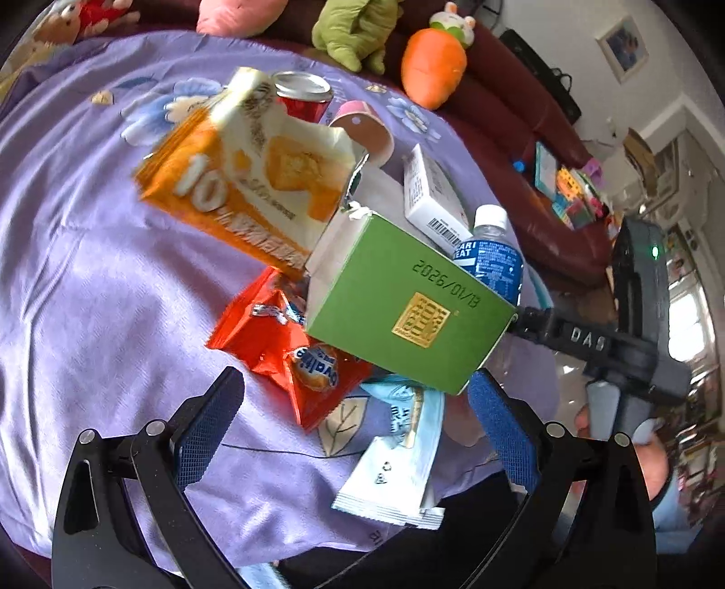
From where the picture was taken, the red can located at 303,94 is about 15.8 centimeters away.
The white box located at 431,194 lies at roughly 21.7 centimeters from the camera.
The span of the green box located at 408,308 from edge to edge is 5.9 centimeters.
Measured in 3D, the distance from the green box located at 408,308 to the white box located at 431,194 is 13.6 centimeters.
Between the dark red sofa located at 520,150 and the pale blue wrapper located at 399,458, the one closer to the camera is the pale blue wrapper.
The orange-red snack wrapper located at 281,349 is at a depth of 14.4 centimeters.
